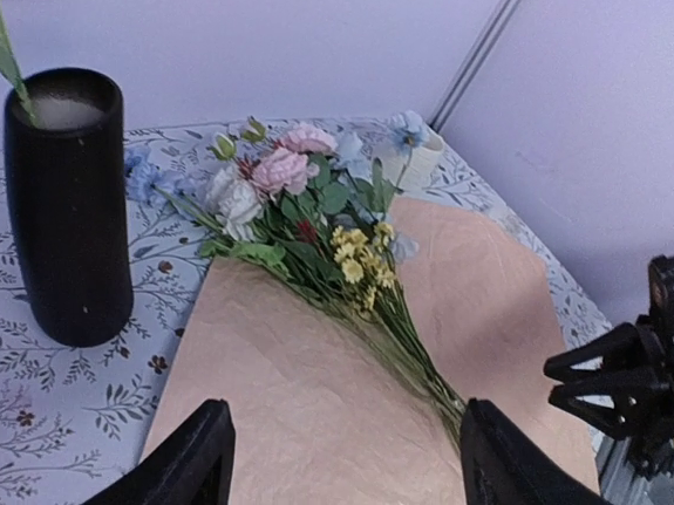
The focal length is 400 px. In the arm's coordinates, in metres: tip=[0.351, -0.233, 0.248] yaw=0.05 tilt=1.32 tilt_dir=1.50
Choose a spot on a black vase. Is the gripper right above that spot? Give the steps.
Black vase: at (63, 164)
Going straight down, the gripper lands: below the picture
Error right in the picture ≈ -0.135 m
Error up in the picture ≈ 0.107 m
Picture right, in the arm's axes = (cos(yaw), sin(yaw)) = (cos(0.05), sin(0.05)) = (0.999, 0.050)
Picture up, in the arm's axes = (-sin(yaw), cos(yaw)) = (-0.050, 0.999)
Move = error right × picture right + error up × picture up = -0.135 × (0.999, 0.050) + 0.107 × (-0.050, 0.999) = (-0.140, 0.100) m
Target = tip + move = (0.351, -0.233) + (-0.140, 0.100) = (0.211, -0.133) m
Distance to move = √((-0.140)² + 0.100²) = 0.172 m
Lined up (within 0.02 m)? 0.172 ≥ 0.02, so no
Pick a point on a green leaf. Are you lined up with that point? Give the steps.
Green leaf: at (334, 193)
Going straight down, the gripper lands: below the picture
Error right in the picture ≈ 0.059 m
Error up in the picture ≈ 0.317 m
Picture right, in the arm's axes = (cos(yaw), sin(yaw)) = (cos(0.05), sin(0.05)) = (0.999, 0.050)
Picture up, in the arm's axes = (-sin(yaw), cos(yaw)) = (-0.050, 0.999)
Move = error right × picture right + error up × picture up = 0.059 × (0.999, 0.050) + 0.317 × (-0.050, 0.999) = (0.043, 0.320) m
Target = tip + move = (0.351, -0.233) + (0.043, 0.320) = (0.394, 0.087) m
Distance to move = √(0.043² + 0.320²) = 0.323 m
Lined up (within 0.02 m)? 0.323 ≥ 0.02, so no
